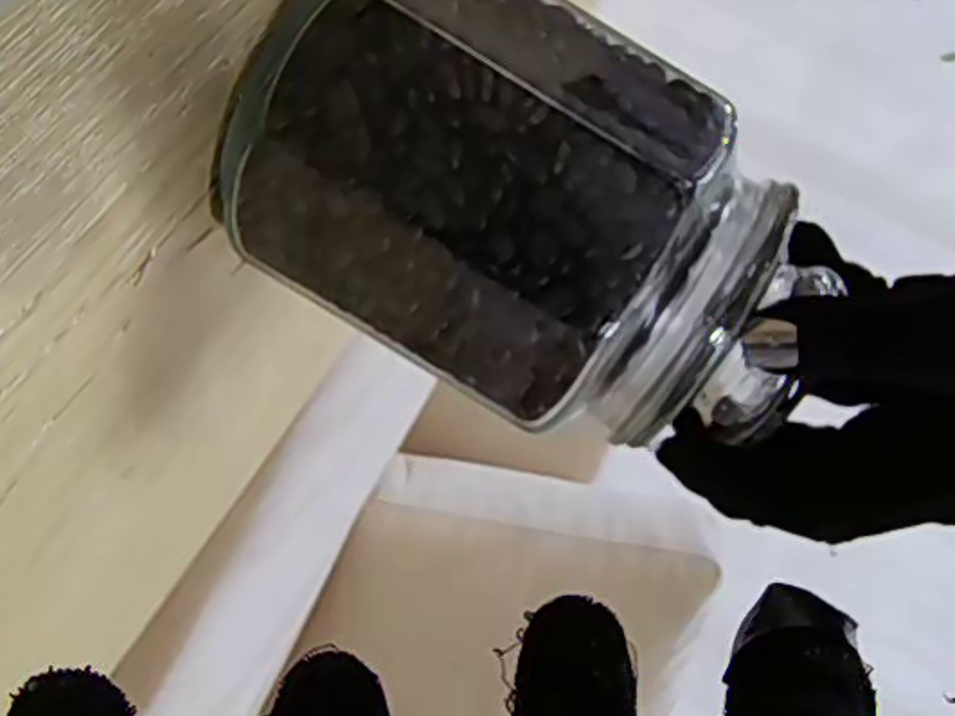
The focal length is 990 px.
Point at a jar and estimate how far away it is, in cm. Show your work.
Pixel: (482, 182)
Opposite edges: (265, 44), (741, 333)
Apparent span = √((741 - 265)² + (333 - 44)²) = 557 px
Physical span ≈ 14.9 cm
Distance = focal length × physical span / apparent span = 990 × 14.9 / 557 = 26.5 cm
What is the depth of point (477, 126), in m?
0.253
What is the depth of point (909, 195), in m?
0.783
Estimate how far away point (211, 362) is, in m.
0.374
